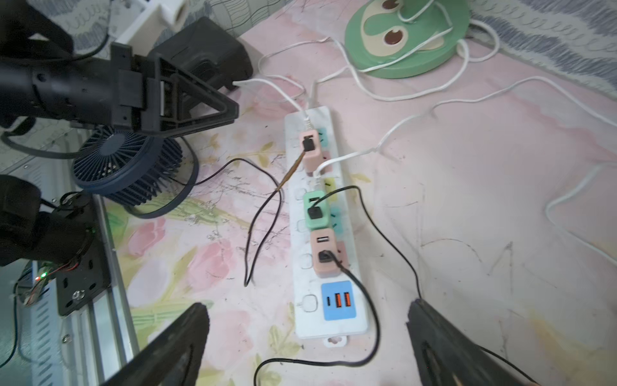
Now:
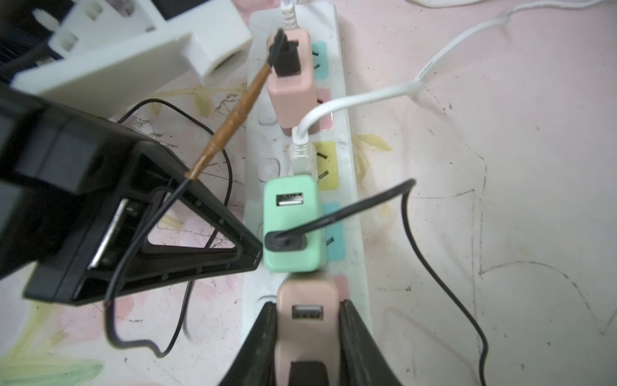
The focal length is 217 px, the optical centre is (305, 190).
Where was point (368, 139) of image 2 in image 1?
[357, 176]
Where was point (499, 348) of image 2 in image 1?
[431, 285]
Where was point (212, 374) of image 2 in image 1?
[274, 304]
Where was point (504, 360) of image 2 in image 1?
[434, 291]
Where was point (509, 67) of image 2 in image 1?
[437, 133]
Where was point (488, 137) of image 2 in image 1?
[425, 173]
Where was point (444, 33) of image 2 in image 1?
[399, 116]
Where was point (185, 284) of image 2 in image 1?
[257, 258]
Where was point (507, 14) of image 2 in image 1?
[435, 104]
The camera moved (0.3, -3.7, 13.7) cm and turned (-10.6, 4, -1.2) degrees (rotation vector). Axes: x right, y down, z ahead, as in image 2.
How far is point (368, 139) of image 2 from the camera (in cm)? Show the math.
Match in image 1: (357, 176)
Lens distortion: small
Without the rotation = (357, 176) rotated by (10.6, -4, 1.2) degrees = (343, 136)
Disparity in x = 343 - 368 = -25 px
Pixels from centre = 343 - 305 = 38 px
Depth = (focal length * move right - pixels from centre * move ahead) / disparity = (217 * 0.3 - 38 * 13.7) / (-25) = (65.1 - 520.6) / (-25) = -455.5 / (-25) = 18.2 cm
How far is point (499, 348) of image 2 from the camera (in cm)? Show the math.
Match in image 1: (431, 285)
Lens distortion: small, but non-square pixels can throw off triangulation
Depth ~ 13.7 cm
